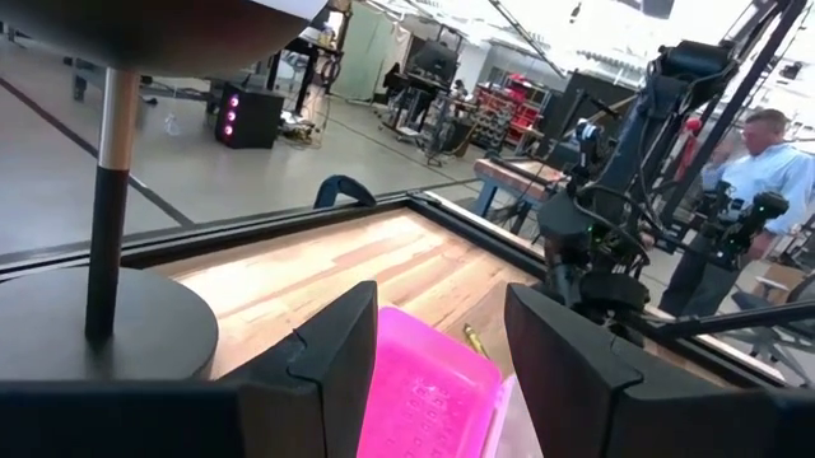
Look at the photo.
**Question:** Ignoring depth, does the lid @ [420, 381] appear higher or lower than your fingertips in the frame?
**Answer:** Lower.

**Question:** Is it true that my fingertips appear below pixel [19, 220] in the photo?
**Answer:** Yes.

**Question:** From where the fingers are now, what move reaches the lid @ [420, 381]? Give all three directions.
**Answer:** Left 0.001 m, down 0.209 m, forward 0.221 m.

